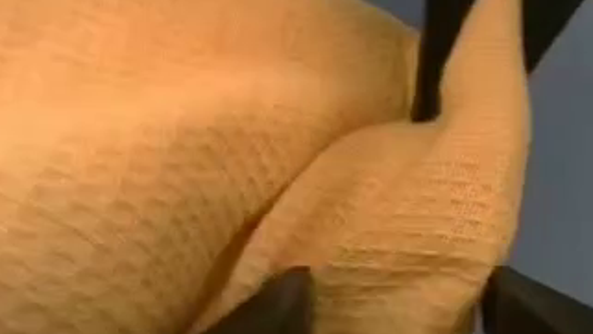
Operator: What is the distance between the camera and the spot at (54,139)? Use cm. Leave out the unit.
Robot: 11
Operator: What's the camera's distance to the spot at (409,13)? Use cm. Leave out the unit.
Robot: 17
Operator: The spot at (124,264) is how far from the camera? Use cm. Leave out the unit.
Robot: 11
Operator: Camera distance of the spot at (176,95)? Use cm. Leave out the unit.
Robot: 13
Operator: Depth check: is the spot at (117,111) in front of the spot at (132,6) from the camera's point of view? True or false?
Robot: True
